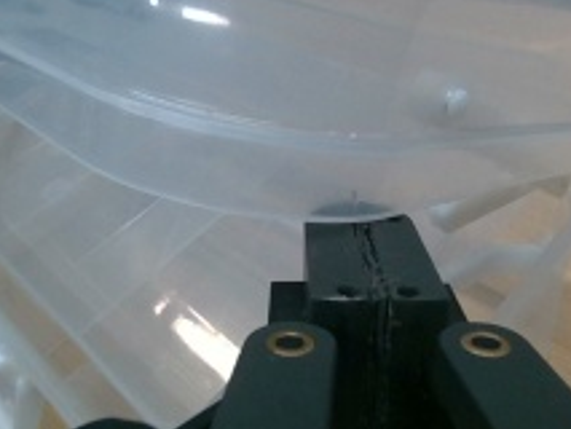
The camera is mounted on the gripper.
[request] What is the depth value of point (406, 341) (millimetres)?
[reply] about 79 mm
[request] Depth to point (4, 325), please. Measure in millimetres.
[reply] about 226 mm
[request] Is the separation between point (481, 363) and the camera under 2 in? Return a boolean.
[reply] false
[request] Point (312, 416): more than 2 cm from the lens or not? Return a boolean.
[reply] true
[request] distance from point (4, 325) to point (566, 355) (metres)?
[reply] about 0.241 m
